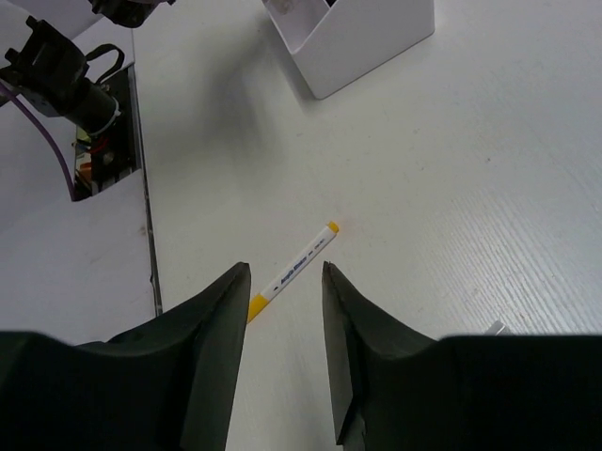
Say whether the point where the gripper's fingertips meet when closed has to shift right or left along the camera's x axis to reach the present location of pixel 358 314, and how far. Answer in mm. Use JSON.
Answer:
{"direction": "right", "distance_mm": 21}

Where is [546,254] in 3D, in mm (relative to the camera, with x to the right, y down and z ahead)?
(178, 17, 265)

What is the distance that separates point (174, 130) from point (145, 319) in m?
0.25

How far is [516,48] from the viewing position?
0.34 meters

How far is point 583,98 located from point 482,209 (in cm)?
12.3

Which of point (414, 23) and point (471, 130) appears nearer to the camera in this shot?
point (471, 130)

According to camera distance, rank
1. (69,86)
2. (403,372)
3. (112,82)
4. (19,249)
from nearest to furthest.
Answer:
(403,372)
(69,86)
(19,249)
(112,82)

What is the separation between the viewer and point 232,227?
38.5cm

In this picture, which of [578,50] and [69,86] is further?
[69,86]

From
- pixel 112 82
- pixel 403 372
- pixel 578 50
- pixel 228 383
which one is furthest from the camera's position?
pixel 112 82

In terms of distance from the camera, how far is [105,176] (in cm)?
49.9

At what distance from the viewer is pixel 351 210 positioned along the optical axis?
340 millimetres

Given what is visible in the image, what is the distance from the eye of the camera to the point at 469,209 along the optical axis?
0.979 feet

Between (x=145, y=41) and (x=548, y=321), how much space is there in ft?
2.20

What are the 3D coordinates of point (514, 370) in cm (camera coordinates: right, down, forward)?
(1.9, 1.2, 3.3)

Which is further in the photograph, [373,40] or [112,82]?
[112,82]

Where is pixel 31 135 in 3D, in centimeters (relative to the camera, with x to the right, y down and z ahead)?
(-46.7, -16.5, 63.0)

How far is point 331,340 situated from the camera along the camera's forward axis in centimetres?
11.3

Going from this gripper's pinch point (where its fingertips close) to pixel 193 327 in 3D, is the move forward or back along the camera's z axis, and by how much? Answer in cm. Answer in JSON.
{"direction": "back", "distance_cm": 6.6}

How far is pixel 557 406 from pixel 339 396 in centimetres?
6.9

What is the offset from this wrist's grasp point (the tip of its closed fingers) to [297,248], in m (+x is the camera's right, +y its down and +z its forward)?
(0.003, 0.000, 0.197)

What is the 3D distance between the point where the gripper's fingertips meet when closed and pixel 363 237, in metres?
0.19

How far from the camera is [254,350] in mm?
325

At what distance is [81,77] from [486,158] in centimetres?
48.1

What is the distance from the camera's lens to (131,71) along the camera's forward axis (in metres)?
0.58

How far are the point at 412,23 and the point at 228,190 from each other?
25.3 centimetres

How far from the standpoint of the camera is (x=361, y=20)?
1.096 ft
